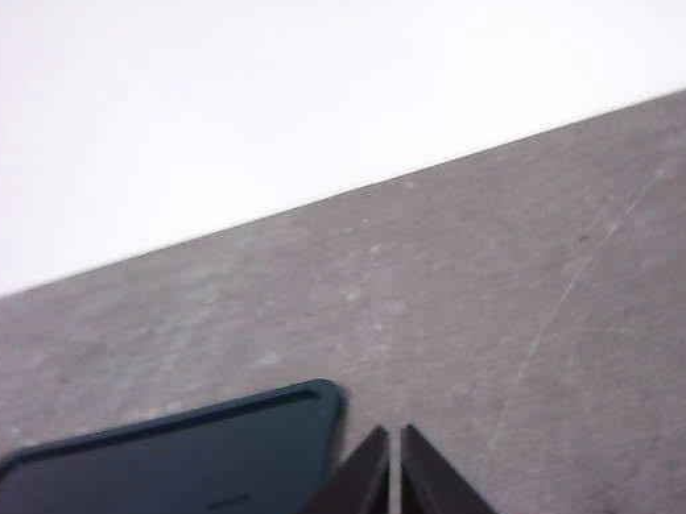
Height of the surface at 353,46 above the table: 6.0 inches.
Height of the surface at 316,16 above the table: 7.5 inches.
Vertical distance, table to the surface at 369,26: 6.5 inches.
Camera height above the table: 8.6 inches.
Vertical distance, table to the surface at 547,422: 0.0 inches.
